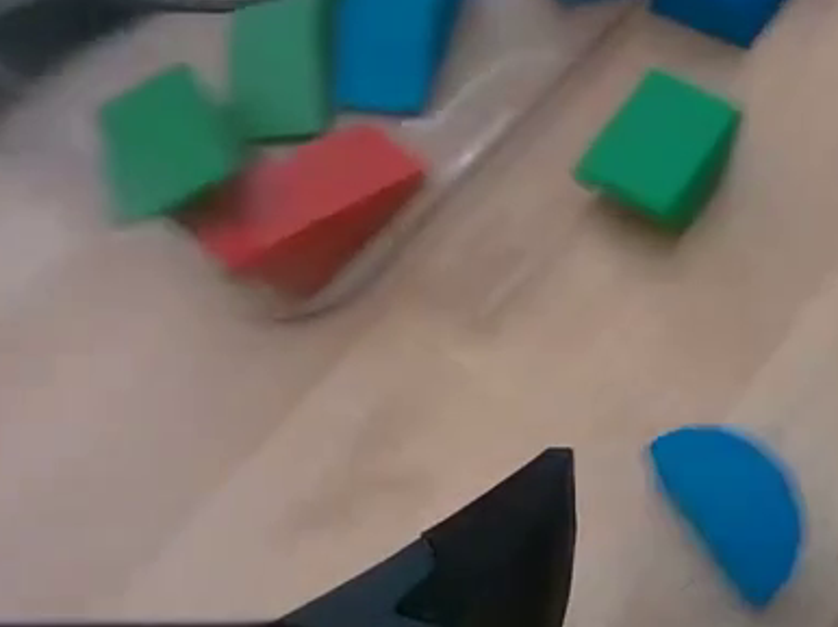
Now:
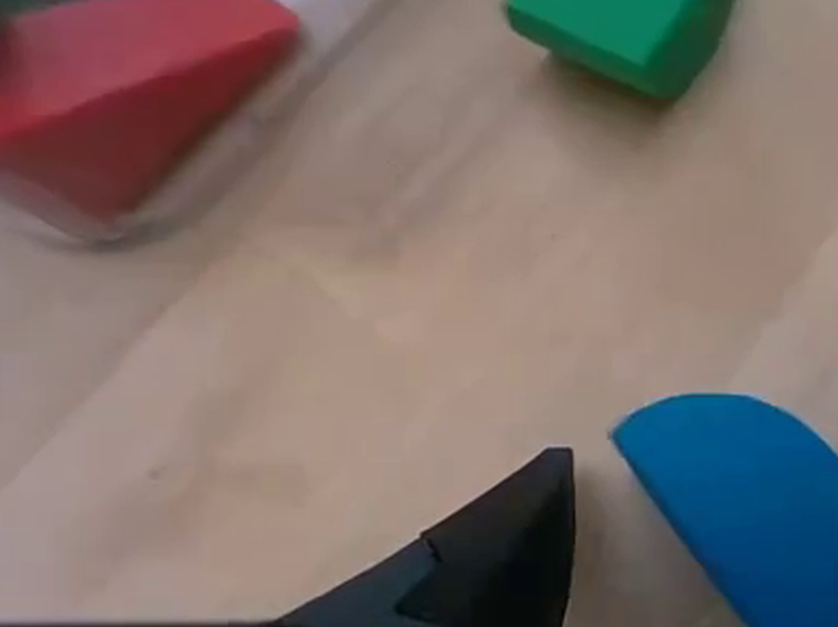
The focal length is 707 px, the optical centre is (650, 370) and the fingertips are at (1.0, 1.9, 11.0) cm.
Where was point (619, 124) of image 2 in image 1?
[649, 245]
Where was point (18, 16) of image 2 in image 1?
[256, 162]
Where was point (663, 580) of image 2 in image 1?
[677, 552]
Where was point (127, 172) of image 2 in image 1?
[314, 270]
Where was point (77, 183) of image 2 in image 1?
[285, 278]
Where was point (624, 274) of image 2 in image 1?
[651, 346]
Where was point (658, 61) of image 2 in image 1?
[677, 206]
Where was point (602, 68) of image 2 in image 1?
[639, 211]
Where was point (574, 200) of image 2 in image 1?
[617, 296]
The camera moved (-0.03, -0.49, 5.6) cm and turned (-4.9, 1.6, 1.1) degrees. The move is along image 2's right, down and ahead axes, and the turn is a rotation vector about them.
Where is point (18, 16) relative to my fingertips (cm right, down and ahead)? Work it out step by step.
Same point in image 1: (256, 162)
Lens distortion: small
Without the rotation = (256, 162) rotated by (4.9, -1.6, -1.1) degrees = (213, 99)
Shift in x = 213 − 18 = 195 px
Pixels from centre = 213 − 650 = -437 px
Depth = (focal length × move right − pixels from centre × move ahead) / shift = (707 × (-0.03) − (-437) × 5.6) / 195 = (-21.21 − (-2447.2)) / 195 = 2425.99 / 195 = 12.4 cm
Right of the camera = (x − centre x) × depth / focal length = (18 − 650) × 12.4 / 707 = -11.1 cm
Down from the camera = (y − centre y) × depth / focal length = (16 − 370) × 12.4 / 707 = -6.2 cm
Offset = (right, down, depth) − fingertips = (-11.1, -6.2, 12.4) − (1.0, 1.9, 11.0) = (-12.1, -8.1, 1.4) cm
Would the fingertips close on that exact spot? no
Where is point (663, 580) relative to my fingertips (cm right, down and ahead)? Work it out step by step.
Same point in image 1: (677, 552)
Lens distortion: small
Without the rotation = (677, 552) rotated by (4.9, -1.6, -1.1) degrees = (660, 488)
Shift in y = 488 − 580 = -92 px
Pixels from centre = 488 − 370 = 118 px
Depth = (focal length × move down − pixels from centre × move ahead) / shift = (707 × (-0.49) − 118 × 5.6) / (-92) = (-346.43 − 660.8) / (-92) = -1007.23 / (-92) = 10.9 cm
Right of the camera = (x − centre x) × depth / focal length = (663 − 650) × 10.9 / 707 = 0.2 cm
Down from the camera = (y − centre y) × depth / focal length = (580 − 370) × 10.9 / 707 = 3.2 cm
Offset = (right, down, depth) − fingertips = (0.2, 3.2, 10.9) − (1.0, 1.9, 11.0) = (-0.8, 1.3, -0.1) cm
Would the fingertips close on that exact spot? maybe
